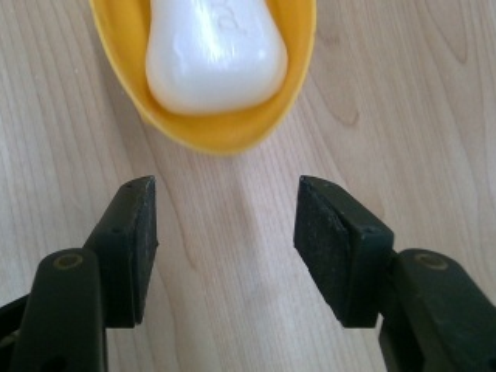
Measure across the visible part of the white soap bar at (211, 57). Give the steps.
Real size ≈ 4.9 cm
Edge pixels: (146, 57), (285, 57)
Size in pixels = 285 − 146 = 139 px
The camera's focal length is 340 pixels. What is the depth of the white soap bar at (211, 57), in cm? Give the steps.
Depth = focal length × real size ÷ size in pixels = 340 × 4.9 ÷ 139 = 12.0 cm
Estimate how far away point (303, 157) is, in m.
0.17
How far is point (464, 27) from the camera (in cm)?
16.9
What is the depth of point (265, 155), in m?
0.17
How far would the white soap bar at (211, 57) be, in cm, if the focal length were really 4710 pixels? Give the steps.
Depth = focal length × real size ÷ size in pixels = 4710 × 4.9 ÷ 139 = 166.0 cm
